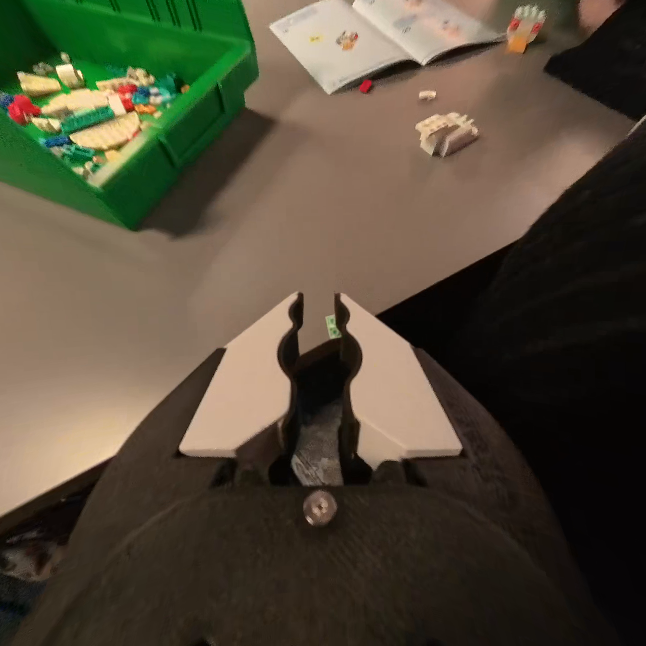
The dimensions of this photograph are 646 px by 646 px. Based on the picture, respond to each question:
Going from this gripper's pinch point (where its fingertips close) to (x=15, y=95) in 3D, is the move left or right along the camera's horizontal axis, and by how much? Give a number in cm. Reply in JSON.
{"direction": "left", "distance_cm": 32.9}

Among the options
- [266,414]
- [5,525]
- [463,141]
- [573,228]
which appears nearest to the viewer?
[266,414]

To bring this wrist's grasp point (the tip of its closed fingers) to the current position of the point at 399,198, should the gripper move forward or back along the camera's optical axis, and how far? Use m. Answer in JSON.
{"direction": "forward", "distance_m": 0.084}

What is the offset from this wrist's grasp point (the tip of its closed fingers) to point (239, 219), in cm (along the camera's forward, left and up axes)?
(7.5, 7.0, 7.1)

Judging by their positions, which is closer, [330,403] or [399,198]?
[330,403]

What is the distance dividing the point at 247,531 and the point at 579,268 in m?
0.124

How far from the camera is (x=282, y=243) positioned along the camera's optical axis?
21.7 cm

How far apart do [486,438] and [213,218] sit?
0.781 ft

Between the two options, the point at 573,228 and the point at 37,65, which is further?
the point at 37,65

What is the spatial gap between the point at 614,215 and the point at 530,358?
0.053 m

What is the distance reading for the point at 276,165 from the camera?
253 millimetres

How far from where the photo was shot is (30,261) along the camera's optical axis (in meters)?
0.209

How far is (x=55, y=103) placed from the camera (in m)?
0.276

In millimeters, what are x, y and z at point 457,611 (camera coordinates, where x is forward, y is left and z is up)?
(39, -19, -42)

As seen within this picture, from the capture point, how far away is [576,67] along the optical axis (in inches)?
11.53

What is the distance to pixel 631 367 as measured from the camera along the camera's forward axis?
0.244ft

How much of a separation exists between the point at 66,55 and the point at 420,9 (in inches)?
17.12

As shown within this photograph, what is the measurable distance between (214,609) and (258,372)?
0.174ft

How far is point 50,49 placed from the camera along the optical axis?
1.040 feet

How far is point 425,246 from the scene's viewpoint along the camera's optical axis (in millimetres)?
216

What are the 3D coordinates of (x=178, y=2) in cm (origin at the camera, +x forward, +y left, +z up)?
(23.5, 12.6, 27.9)

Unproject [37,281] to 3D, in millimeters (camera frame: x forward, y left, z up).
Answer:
(203, 214, 31)

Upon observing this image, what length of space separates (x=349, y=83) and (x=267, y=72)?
0.097 m

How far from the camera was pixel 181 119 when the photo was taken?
0.204 metres

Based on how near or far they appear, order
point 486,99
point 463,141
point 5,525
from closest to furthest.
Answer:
point 5,525
point 463,141
point 486,99

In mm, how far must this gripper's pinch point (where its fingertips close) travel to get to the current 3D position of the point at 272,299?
58
